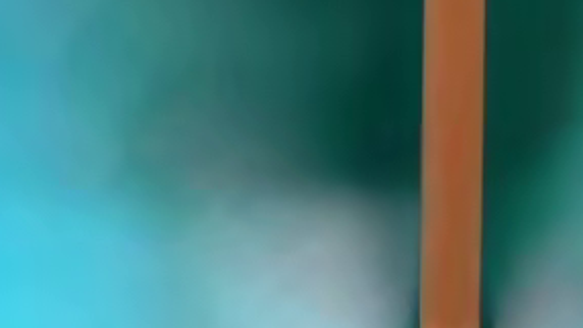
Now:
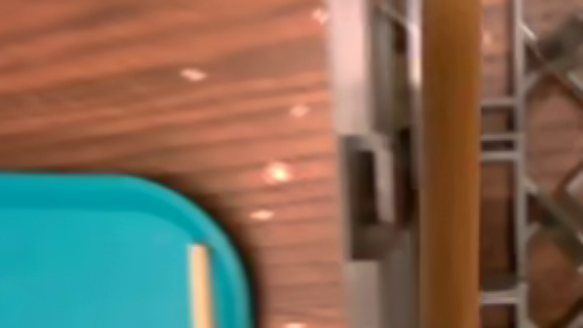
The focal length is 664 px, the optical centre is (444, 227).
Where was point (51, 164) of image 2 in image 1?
out of view
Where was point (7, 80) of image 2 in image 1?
out of view
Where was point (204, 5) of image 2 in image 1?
out of view
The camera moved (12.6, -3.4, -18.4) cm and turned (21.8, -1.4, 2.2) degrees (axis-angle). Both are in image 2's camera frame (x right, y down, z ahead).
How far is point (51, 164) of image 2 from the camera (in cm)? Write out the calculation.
Match in image 1: out of view, so can't triangulate
Depth ~ 25.7 cm
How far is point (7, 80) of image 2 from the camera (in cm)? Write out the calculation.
Match in image 1: out of view, so can't triangulate
Depth ~ 25.2 cm
